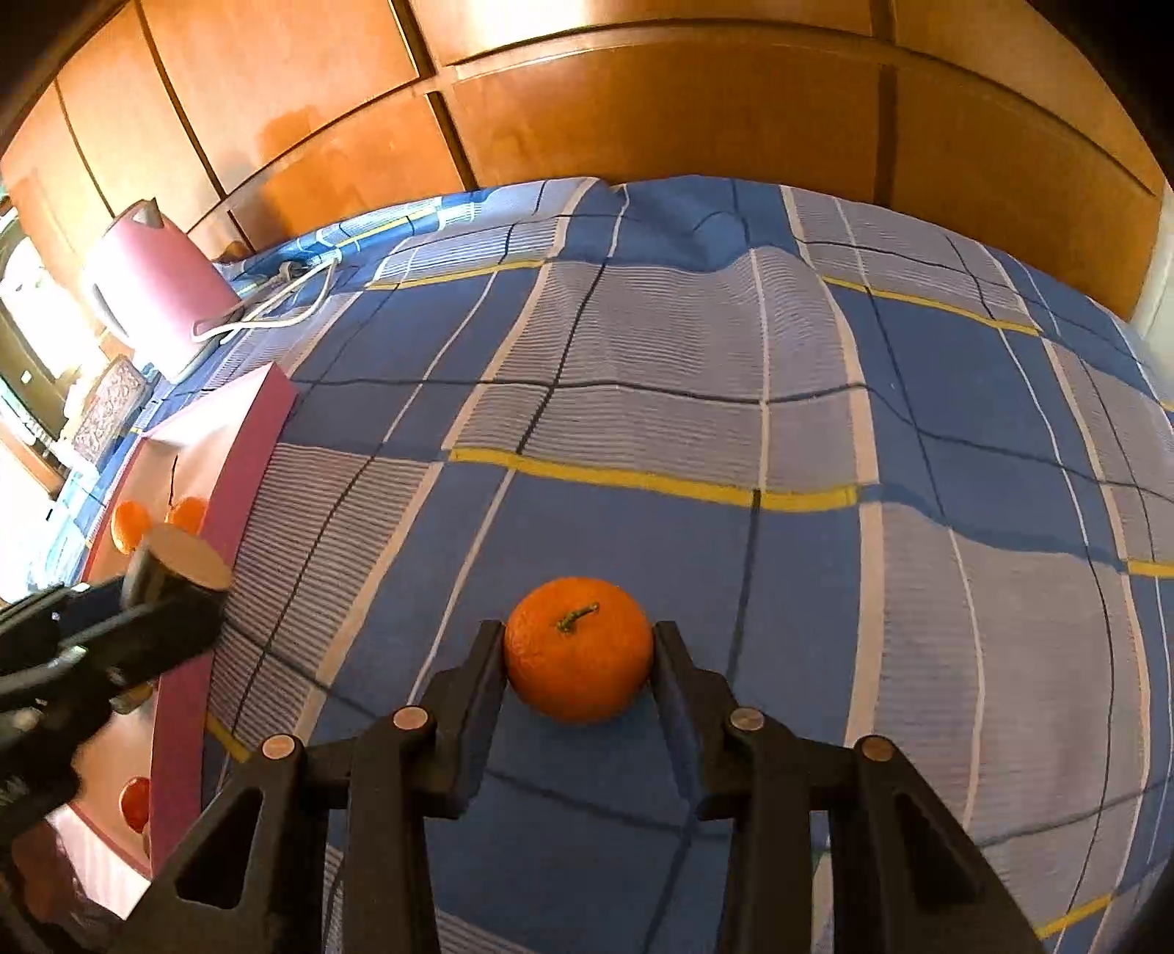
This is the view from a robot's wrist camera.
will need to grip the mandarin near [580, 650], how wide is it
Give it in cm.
~3.7 cm
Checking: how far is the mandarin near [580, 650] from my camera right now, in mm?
~100 mm
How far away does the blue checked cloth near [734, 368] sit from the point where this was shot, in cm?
~18.4 cm
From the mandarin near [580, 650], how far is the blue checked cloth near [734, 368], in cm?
~14.4 cm
